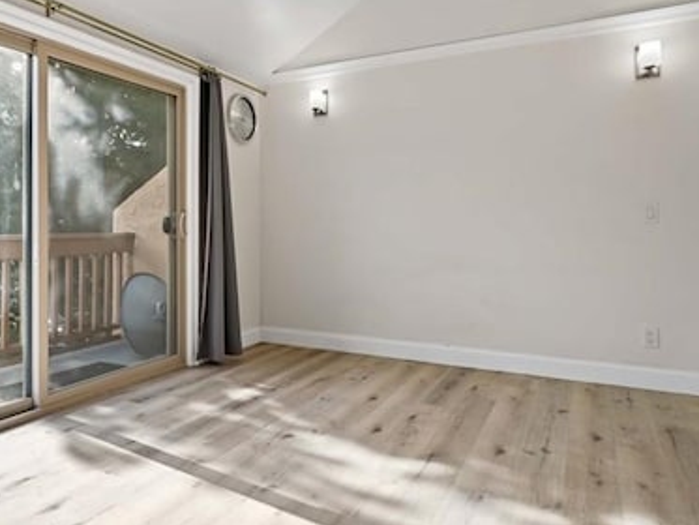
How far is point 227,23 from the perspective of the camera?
3.58 m

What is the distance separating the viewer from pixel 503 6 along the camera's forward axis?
3.83 m

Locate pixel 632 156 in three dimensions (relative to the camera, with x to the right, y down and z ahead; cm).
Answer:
(168, -66, 372)

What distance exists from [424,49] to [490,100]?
2.00 ft

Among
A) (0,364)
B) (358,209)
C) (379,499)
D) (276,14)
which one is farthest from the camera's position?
(358,209)

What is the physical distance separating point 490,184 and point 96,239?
2.63 metres

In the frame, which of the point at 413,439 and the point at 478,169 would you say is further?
the point at 478,169

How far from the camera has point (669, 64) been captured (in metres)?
3.62

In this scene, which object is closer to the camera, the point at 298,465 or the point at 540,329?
the point at 298,465

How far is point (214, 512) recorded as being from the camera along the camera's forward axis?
1990 mm

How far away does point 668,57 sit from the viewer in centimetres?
362

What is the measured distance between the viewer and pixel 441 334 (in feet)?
14.0

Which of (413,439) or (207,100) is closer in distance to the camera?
(413,439)

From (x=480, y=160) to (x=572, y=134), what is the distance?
22.5 inches

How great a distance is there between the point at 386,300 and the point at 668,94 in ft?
7.18

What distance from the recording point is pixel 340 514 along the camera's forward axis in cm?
205

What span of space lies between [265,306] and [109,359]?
1697mm

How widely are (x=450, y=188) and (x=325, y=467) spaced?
2.35m

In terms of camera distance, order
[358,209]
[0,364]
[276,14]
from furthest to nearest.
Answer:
[358,209]
[276,14]
[0,364]

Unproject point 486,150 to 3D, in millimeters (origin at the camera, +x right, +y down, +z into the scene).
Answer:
(915, -780, 4047)

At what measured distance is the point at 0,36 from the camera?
96.4 inches

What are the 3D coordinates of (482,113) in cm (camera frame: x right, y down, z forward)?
(90, -104, 404)

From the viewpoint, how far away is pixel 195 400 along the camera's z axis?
10.4 ft
